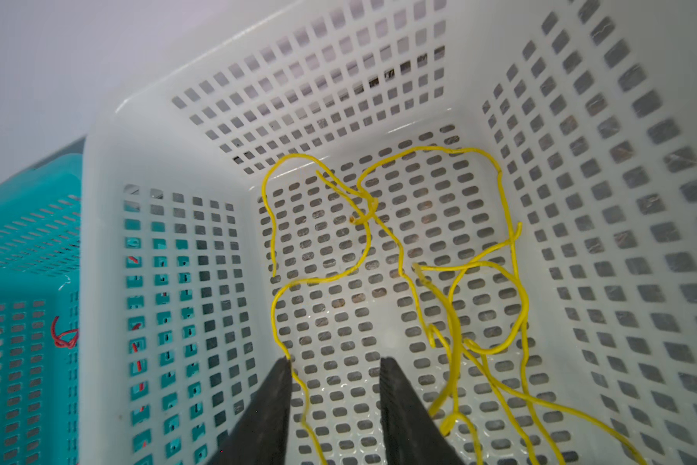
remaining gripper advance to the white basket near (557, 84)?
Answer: It's 6.1 cm.
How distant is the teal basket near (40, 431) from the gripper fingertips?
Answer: Close to 37.7 cm.
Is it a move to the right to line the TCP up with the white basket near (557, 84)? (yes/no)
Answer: yes
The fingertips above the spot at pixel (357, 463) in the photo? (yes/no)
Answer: Yes.
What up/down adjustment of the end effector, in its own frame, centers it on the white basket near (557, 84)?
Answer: Go 8.7 cm up.
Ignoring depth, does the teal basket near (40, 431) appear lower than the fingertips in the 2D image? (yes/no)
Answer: Yes.
